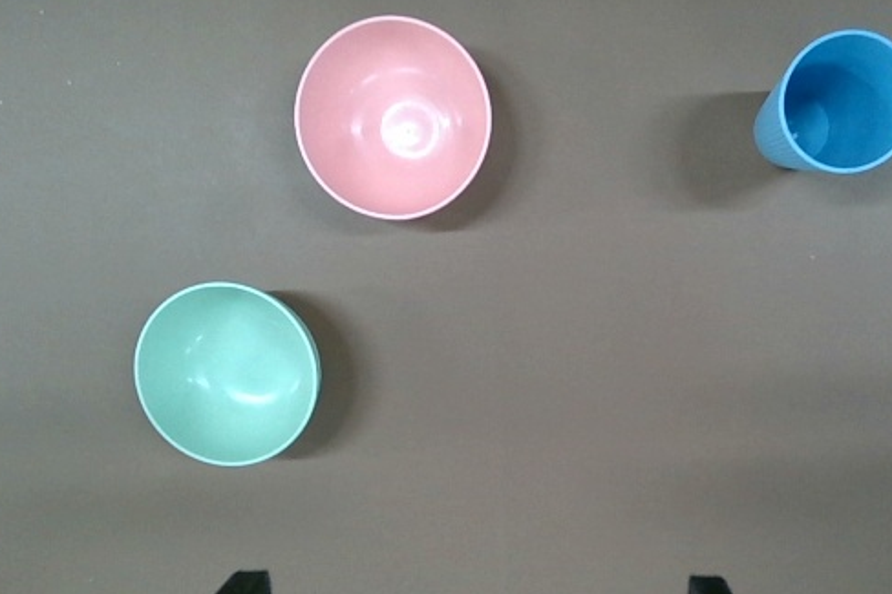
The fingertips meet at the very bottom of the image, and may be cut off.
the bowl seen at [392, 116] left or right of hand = left
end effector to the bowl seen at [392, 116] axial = 0.382 m
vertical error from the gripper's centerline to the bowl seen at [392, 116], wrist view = up by 0.178 m
